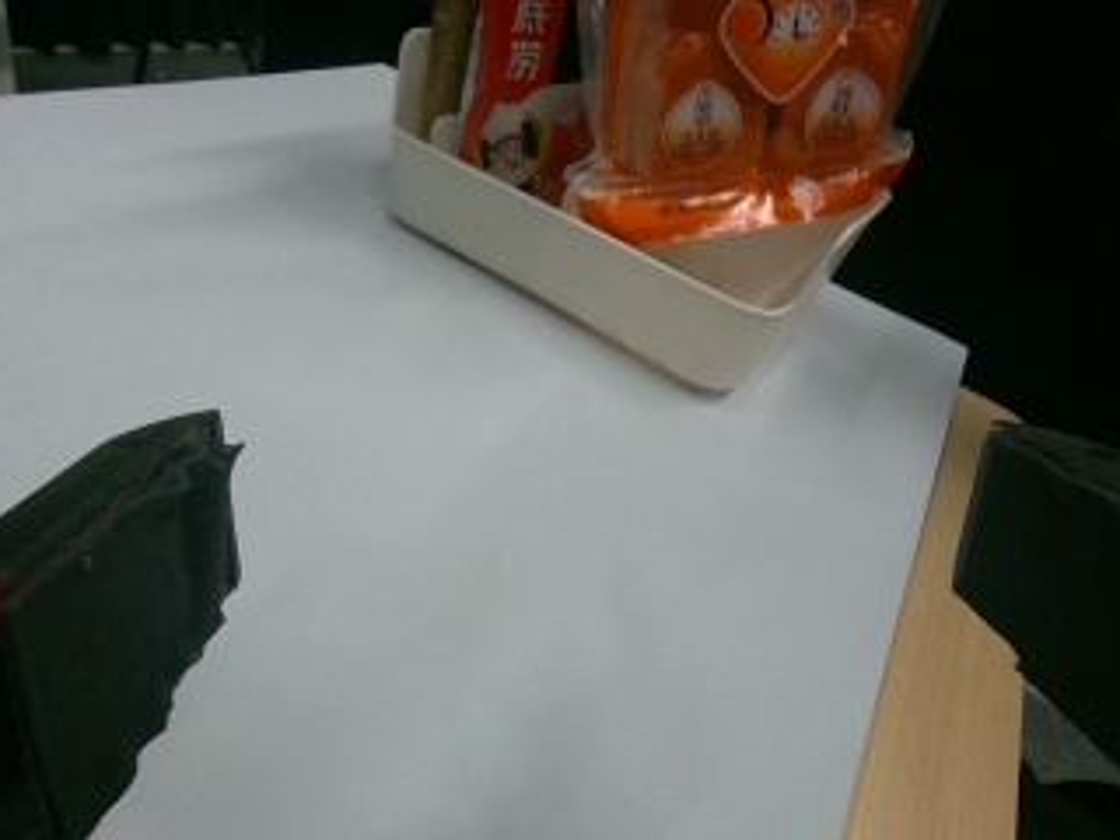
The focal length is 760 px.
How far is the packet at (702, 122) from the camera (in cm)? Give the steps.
Actual size: about 13.8 cm
Endpoints: (593, 122), (890, 122)
Size in pixels = 890 - 593 = 297 px
Distance from the camera = focal length * actual size / size in pixels = 760 * 13.8 / 297 = 35.3 cm
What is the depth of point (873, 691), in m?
0.245
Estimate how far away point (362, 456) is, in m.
0.265
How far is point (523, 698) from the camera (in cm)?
20.8
